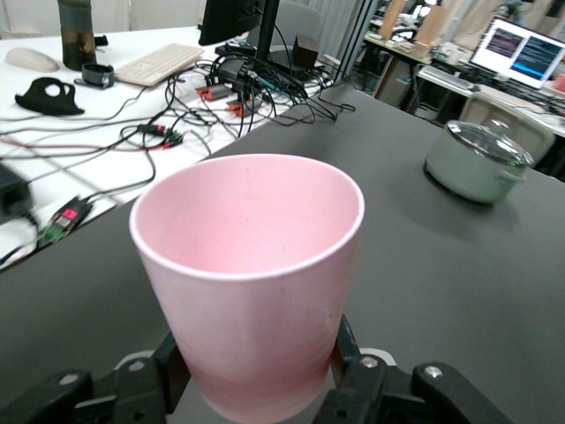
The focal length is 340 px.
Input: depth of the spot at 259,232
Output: 14.5 centimeters
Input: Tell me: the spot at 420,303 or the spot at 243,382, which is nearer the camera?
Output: The spot at 243,382
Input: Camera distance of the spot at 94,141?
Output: 68.2 centimeters
